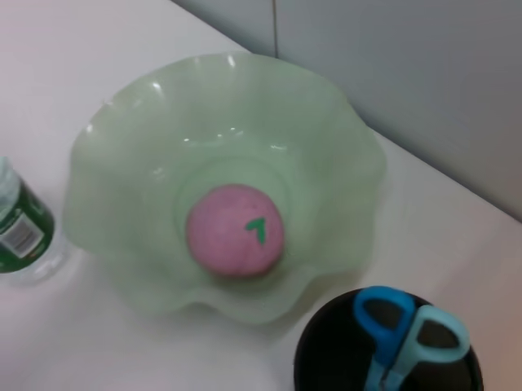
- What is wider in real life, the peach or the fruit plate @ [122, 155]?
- The fruit plate
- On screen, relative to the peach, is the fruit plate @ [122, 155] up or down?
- Up
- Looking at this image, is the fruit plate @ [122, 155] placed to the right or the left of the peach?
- Left
